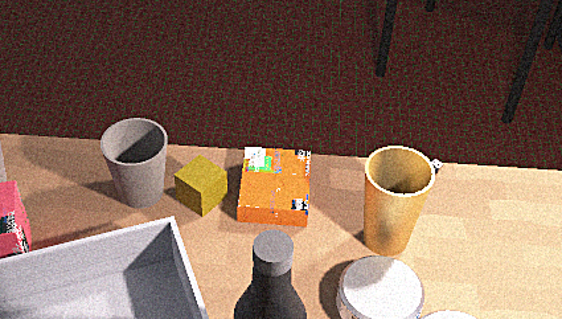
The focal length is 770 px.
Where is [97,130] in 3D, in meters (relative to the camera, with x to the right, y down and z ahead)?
(-0.513, -0.081, 2.113)

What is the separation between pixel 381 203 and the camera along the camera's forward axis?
30.76 inches

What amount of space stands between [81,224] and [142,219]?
7.0 cm

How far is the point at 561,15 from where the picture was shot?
2.326 m

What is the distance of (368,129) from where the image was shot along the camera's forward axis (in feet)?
7.061

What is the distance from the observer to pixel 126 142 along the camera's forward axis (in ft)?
2.878

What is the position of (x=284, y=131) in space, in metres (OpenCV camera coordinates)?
(0.010, -0.076, 2.134)

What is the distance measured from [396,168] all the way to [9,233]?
15.91 inches

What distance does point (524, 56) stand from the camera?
2024mm

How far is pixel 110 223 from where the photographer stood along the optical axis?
2.842 feet

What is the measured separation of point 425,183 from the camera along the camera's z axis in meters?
0.806

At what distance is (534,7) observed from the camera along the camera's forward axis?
2571 mm

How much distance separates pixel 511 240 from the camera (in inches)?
34.36

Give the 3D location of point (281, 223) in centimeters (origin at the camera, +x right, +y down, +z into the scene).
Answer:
(0.0, 7.2, 87.1)
